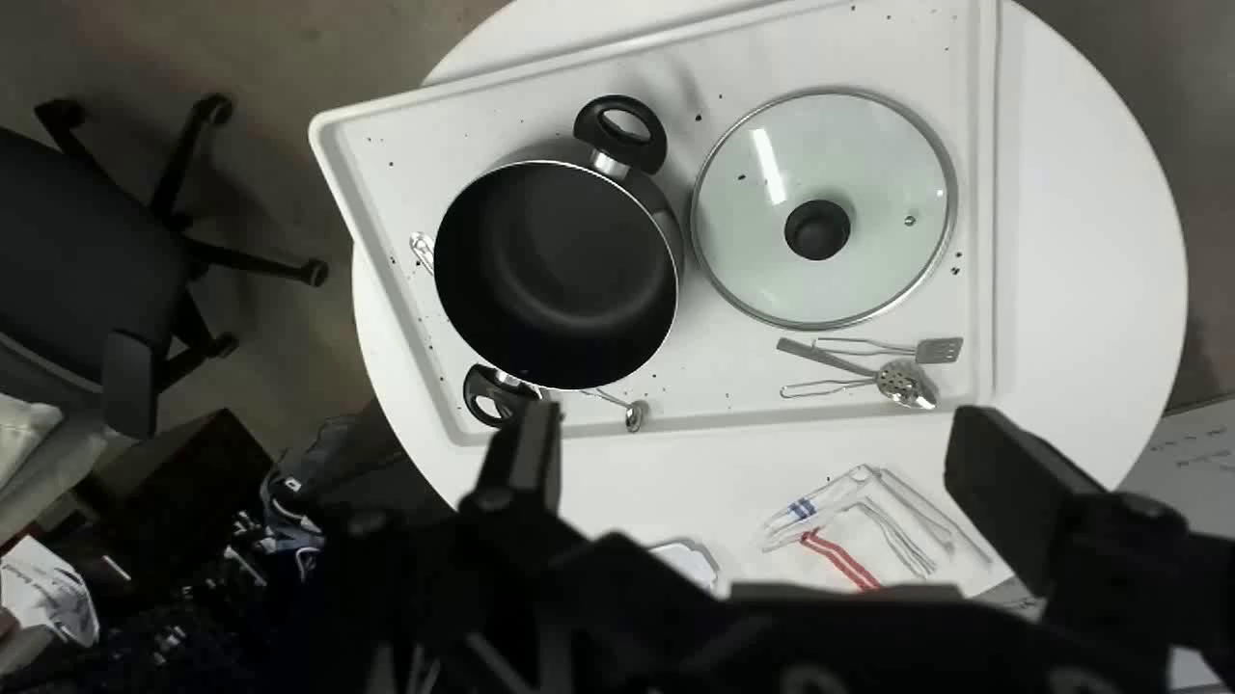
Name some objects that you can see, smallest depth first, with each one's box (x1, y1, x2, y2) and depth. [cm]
glass pot lid: [691, 92, 955, 330], 64.7 cm
metal slotted spatula: [812, 337, 963, 364], 75.0 cm
white plastic tray: [310, 0, 998, 445], 75.8 cm
black cooking pot: [433, 95, 684, 399], 79.5 cm
white striped cloth: [762, 466, 992, 592], 91.5 cm
black office chair: [0, 94, 328, 438], 121.0 cm

